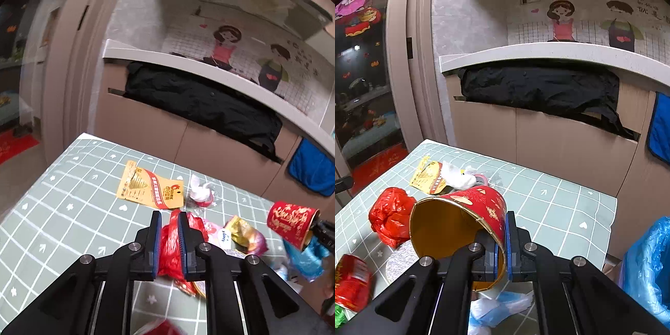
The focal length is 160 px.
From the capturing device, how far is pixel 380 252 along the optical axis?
20.3 cm

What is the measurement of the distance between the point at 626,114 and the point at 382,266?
2.116 feet

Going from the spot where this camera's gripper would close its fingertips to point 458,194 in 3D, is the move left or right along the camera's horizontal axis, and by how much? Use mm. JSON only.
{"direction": "left", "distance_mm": 31}

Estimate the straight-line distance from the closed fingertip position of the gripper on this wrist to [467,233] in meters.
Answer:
0.044

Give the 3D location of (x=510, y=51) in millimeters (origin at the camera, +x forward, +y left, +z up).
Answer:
(429, -27, 388)

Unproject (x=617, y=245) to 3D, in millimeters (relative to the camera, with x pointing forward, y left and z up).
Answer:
(481, -489, -327)

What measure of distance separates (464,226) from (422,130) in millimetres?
877

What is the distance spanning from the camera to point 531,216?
0.269 meters

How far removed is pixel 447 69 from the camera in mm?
693

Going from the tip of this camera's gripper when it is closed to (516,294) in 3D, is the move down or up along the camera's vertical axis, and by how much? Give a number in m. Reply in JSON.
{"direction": "down", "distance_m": 0.126}

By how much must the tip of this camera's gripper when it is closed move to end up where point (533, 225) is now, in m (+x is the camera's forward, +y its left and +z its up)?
(0.124, -0.052, -0.055)

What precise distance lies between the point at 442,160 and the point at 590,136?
0.448 metres

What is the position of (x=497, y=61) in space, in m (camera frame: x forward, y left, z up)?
(0.503, 0.020, 0.400)

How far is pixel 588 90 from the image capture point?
1.153ft

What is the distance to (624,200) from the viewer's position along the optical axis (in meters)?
0.405

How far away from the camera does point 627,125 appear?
0.318 metres

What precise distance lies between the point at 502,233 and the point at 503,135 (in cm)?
61.7

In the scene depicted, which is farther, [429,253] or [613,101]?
[613,101]

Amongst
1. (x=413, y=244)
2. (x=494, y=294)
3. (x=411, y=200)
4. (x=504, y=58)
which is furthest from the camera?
(x=504, y=58)

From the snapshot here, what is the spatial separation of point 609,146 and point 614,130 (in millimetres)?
54

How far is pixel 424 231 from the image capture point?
0.349 ft

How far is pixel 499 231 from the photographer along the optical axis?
8.9 cm

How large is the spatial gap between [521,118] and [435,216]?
1.708 ft

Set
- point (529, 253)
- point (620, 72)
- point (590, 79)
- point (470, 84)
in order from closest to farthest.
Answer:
point (529, 253) < point (620, 72) < point (590, 79) < point (470, 84)

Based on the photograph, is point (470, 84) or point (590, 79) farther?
point (470, 84)

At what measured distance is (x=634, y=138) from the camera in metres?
0.319

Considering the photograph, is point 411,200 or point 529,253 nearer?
point 529,253
